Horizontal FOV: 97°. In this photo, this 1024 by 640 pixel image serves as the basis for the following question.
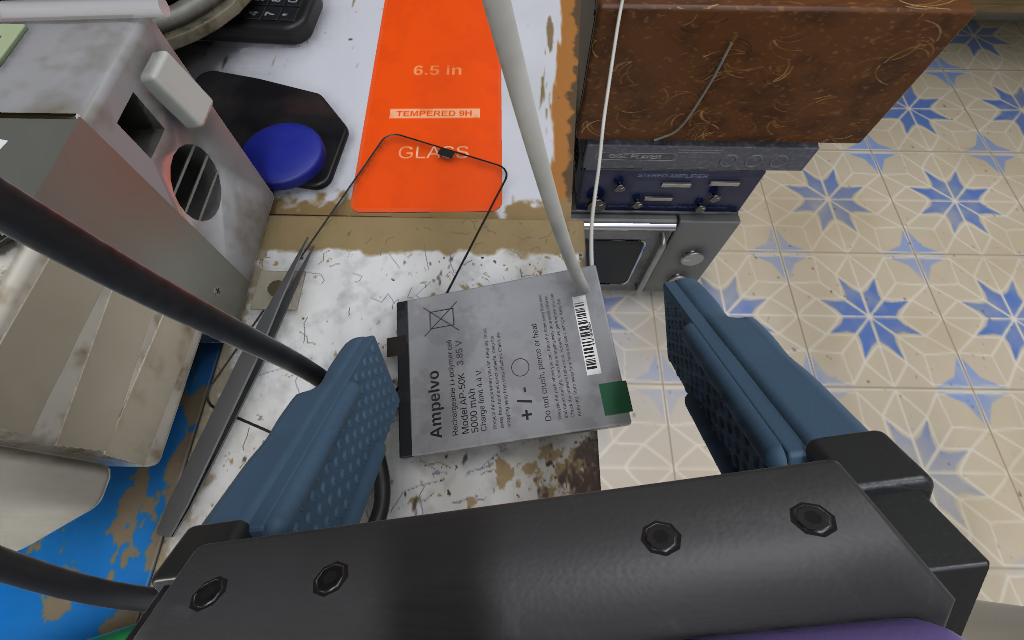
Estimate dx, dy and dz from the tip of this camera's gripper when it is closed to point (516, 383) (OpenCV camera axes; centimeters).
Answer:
(-0.2, 1.5, 1.6)

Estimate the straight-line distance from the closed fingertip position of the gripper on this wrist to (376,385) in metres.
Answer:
0.049

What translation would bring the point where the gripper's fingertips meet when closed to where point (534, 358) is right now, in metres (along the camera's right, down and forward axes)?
(0.005, 0.006, 0.019)

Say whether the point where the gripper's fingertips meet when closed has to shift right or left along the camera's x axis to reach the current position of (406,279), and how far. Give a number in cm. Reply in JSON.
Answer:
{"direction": "left", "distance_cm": 5.0}

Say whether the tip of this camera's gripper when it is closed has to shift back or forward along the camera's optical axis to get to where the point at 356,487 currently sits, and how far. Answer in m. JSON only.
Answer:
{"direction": "back", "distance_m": 0.032}

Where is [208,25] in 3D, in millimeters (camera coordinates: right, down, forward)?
(-160, -156, 242)

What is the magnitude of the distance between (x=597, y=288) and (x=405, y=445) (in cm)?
9.4

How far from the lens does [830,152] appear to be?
4.202ft

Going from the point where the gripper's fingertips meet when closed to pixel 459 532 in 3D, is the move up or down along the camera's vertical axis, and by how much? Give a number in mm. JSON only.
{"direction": "down", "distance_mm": 21}

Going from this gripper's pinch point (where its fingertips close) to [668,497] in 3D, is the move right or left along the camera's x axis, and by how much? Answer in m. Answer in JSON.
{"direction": "right", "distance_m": 0.017}

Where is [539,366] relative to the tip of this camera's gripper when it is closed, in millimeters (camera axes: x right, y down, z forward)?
(7, 9, 17)

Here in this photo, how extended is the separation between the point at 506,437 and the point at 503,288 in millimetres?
59

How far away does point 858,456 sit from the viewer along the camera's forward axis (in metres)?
0.070

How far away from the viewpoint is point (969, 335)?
41.14 inches

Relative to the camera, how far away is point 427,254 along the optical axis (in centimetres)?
20.8

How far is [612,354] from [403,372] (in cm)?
8.0

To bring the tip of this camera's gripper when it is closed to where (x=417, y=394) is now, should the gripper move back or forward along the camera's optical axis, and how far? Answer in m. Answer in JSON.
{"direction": "forward", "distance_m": 0.021}

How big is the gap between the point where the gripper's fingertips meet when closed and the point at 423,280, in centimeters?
7.0

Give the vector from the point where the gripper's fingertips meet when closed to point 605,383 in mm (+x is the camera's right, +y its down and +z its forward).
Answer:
(30, 14, 10)

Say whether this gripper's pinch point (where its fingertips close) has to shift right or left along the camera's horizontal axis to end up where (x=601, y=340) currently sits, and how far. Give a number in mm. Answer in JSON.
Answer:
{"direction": "right", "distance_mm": 30}
